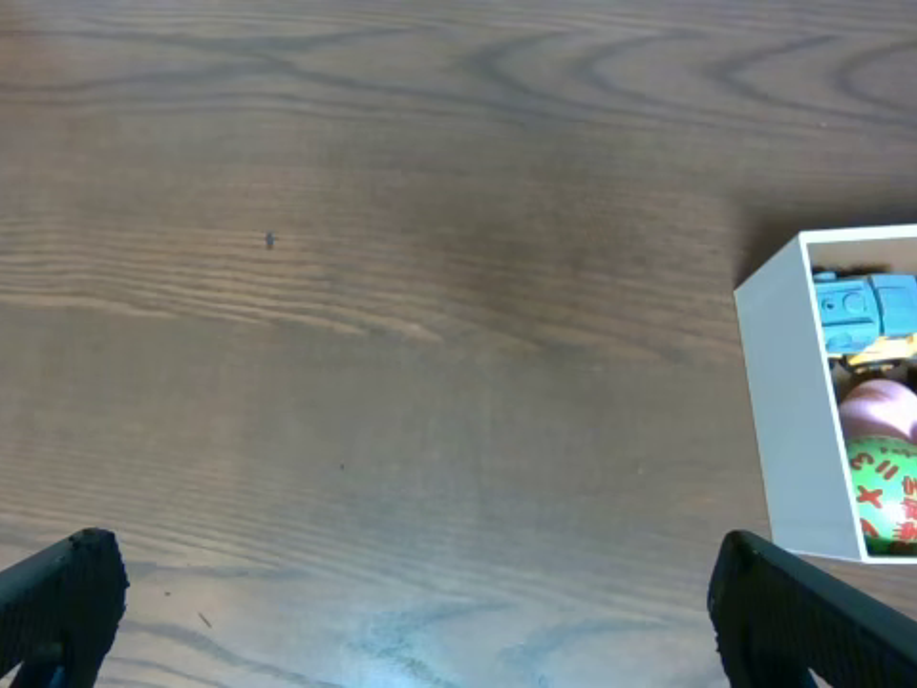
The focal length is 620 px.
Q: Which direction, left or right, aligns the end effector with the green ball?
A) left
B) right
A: B)
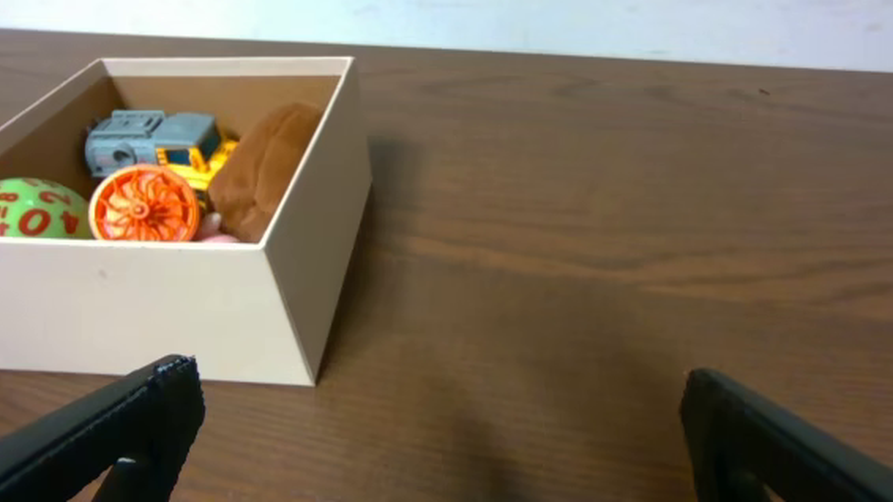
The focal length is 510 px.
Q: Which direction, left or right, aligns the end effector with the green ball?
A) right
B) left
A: B)
